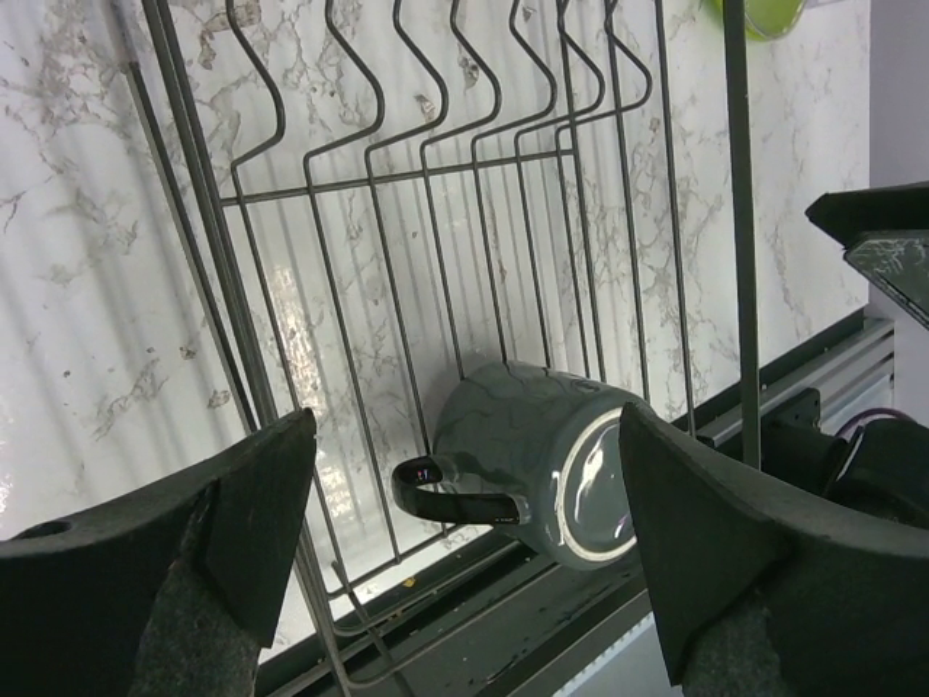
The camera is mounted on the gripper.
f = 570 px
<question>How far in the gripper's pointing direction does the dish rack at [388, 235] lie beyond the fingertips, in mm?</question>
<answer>~155 millimeters.</answer>
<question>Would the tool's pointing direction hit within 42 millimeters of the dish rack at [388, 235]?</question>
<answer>No.</answer>
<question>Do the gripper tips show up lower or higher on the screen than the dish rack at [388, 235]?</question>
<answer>Lower.</answer>
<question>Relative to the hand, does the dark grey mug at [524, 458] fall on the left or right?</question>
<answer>Right.</answer>
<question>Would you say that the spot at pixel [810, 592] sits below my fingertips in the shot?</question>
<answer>Yes.</answer>
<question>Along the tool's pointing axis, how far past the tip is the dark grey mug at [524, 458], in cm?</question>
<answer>~4.0 centimeters.</answer>
